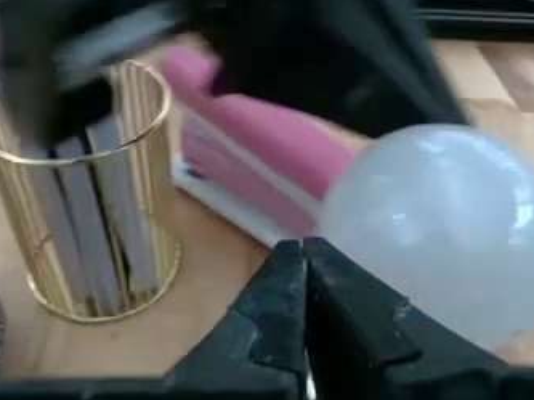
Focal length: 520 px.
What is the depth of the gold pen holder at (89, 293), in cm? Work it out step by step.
True size ≈ 6.9 cm
Opposite edges: (6, 211), (170, 181)
Apparent size = √((170 - 6)² + (211 - 181)²) = 167 px
Depth = focal length · true size / apparent size = 520 · 6.9 / 167 = 21.5 cm
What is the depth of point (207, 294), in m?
0.259
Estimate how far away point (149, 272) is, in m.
0.249
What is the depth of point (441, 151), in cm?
12.8
